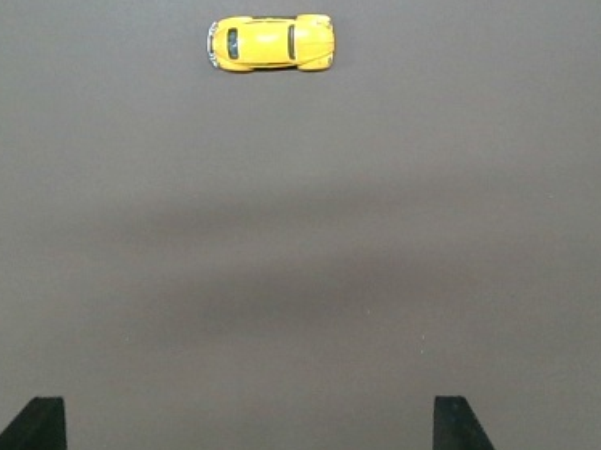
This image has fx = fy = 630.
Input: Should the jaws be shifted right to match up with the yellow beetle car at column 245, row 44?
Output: no
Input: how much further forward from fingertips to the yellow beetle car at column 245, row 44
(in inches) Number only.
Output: 14.8
